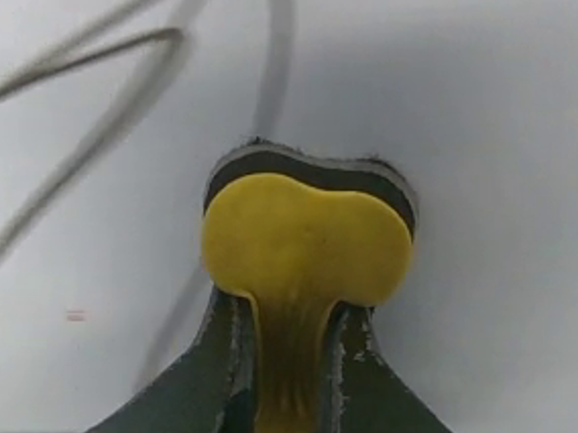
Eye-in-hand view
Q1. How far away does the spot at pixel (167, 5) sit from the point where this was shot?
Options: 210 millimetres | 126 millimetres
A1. 126 millimetres

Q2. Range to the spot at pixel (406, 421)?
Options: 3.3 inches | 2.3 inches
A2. 3.3 inches

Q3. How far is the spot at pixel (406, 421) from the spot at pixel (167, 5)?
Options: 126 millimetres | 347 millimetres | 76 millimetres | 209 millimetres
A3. 76 millimetres

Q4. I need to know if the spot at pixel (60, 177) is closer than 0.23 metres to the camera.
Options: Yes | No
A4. Yes

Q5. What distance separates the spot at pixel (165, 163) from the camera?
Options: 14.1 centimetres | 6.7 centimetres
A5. 14.1 centimetres

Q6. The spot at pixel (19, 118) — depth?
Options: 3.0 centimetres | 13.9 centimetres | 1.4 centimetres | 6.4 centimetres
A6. 13.9 centimetres

